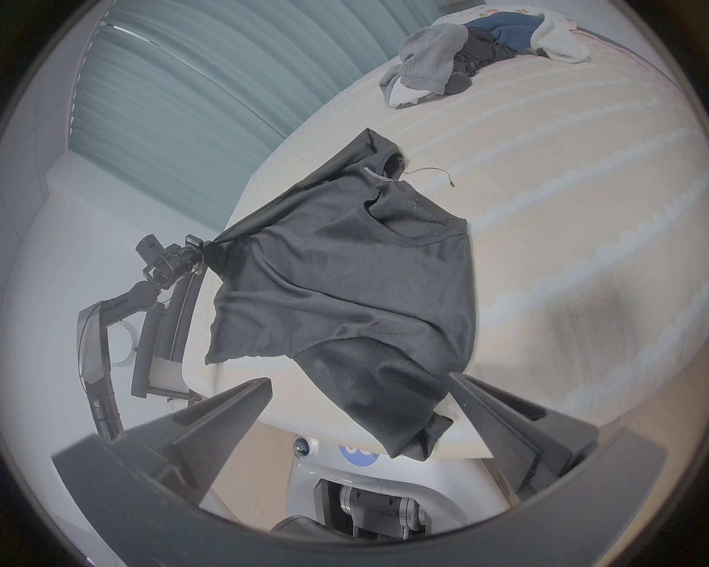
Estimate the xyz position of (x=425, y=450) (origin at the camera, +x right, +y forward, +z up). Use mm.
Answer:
(50, 101, -115)

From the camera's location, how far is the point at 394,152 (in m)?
0.213

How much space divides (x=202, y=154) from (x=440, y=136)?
2.100m

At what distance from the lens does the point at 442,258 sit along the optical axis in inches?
5.96

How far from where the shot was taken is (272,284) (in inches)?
12.28

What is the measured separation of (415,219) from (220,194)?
2.329 metres

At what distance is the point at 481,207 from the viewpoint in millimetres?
145

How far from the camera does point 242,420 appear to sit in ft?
0.208

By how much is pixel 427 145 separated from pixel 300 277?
0.830ft

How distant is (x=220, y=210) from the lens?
1.902 m

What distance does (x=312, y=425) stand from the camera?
174 mm

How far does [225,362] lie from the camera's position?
33.9cm

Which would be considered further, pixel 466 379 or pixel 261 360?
pixel 261 360

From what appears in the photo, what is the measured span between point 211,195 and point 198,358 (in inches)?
79.78

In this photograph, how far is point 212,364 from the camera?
38.5cm

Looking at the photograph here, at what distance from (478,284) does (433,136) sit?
221 mm

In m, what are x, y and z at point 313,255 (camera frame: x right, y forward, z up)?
(-0.056, 0.261, 0.039)

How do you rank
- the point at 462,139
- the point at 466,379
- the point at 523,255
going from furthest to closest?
the point at 462,139 → the point at 523,255 → the point at 466,379

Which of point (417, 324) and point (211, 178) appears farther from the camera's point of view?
point (211, 178)

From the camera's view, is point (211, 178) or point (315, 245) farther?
point (211, 178)

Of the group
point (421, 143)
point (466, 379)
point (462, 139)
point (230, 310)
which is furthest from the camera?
point (230, 310)

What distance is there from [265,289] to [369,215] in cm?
22.7

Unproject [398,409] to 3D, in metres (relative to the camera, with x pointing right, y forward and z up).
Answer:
(0.027, 0.101, -0.075)
